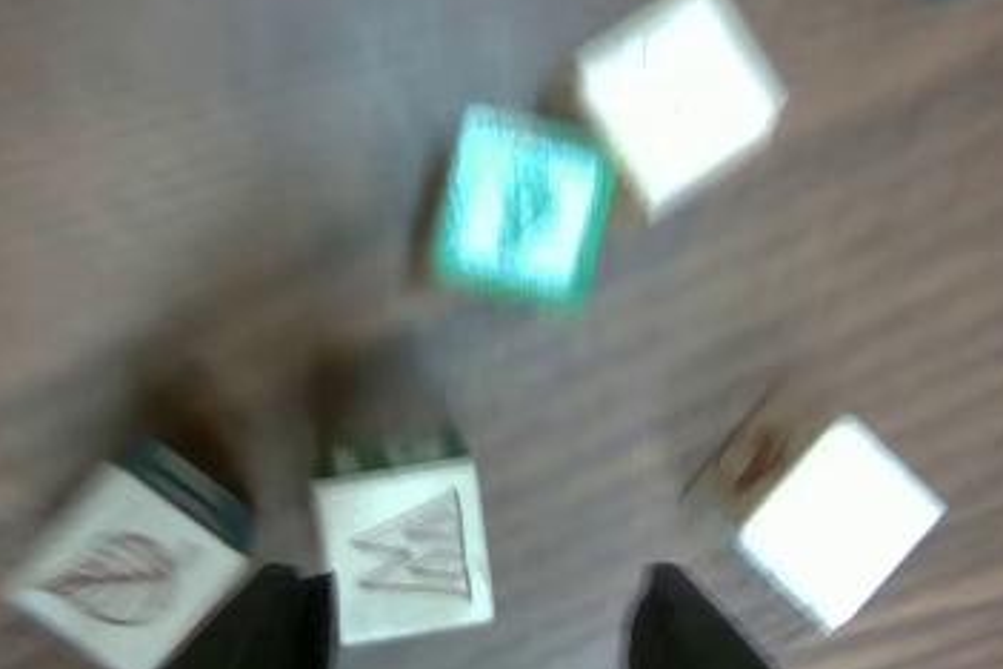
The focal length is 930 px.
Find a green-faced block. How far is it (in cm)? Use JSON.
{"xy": [524, 210], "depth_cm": 16.9}
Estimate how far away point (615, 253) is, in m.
0.202
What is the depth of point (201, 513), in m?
0.173
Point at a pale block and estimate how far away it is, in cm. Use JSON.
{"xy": [678, 87], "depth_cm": 17.1}
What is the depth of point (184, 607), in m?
0.166
